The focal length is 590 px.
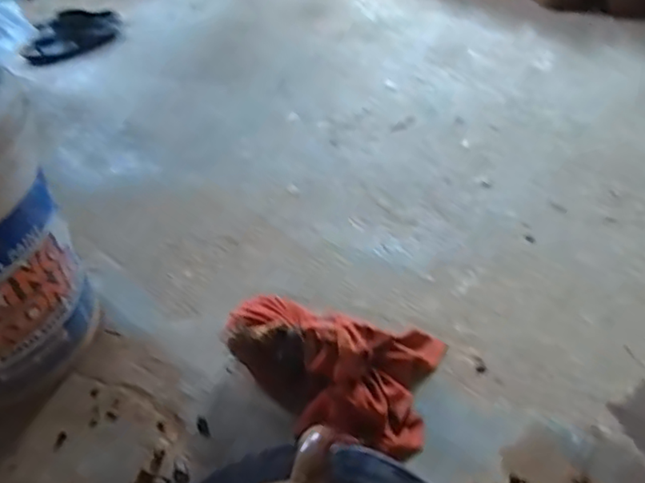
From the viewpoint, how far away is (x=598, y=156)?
1069 mm

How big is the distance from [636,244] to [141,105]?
103.0cm

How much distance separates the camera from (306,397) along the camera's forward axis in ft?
2.340

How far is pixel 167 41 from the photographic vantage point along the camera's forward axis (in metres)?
1.521

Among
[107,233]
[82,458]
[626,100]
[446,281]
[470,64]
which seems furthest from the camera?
[470,64]

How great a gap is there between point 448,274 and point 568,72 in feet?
2.267

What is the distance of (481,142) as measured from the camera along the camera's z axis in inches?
44.56

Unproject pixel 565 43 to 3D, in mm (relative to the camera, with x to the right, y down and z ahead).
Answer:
(581, -474, 1407)

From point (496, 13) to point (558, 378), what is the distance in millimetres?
1121

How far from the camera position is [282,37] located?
1.514m

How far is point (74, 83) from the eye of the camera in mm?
1459

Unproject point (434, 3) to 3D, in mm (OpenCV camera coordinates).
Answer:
(306, -653, 1611)

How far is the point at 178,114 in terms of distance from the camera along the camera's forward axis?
1.273 meters

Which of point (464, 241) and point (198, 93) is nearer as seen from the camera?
point (464, 241)

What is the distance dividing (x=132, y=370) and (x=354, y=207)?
45.6cm

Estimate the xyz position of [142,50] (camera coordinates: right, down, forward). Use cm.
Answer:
(-46.3, -49.0, 150.8)

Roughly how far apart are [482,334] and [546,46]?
883mm

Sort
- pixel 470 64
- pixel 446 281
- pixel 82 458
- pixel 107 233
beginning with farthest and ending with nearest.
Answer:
pixel 470 64, pixel 107 233, pixel 446 281, pixel 82 458

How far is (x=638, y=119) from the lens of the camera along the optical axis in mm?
1160

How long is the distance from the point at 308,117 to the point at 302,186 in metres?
0.223

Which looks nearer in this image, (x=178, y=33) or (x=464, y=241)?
(x=464, y=241)

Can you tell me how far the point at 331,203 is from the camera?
1.040 meters
